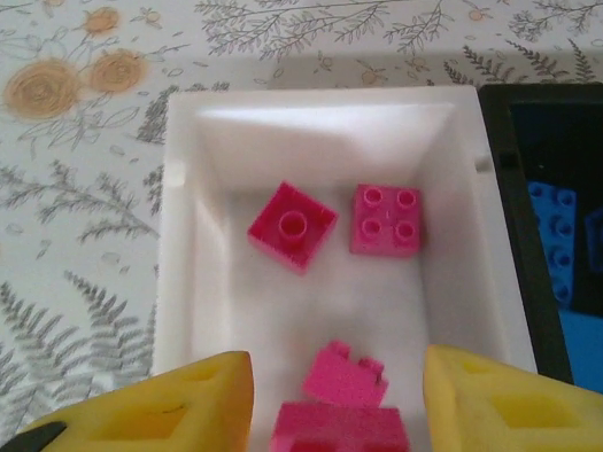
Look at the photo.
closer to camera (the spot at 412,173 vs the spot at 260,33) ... The spot at 412,173
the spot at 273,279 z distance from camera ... 22.6 centimetres
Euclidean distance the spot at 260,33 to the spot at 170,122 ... 13.5 centimetres
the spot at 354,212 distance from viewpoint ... 21.7 centimetres
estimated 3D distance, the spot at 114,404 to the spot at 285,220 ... 14.2 centimetres
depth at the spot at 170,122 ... 16.5 centimetres
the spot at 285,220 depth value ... 21.0 centimetres
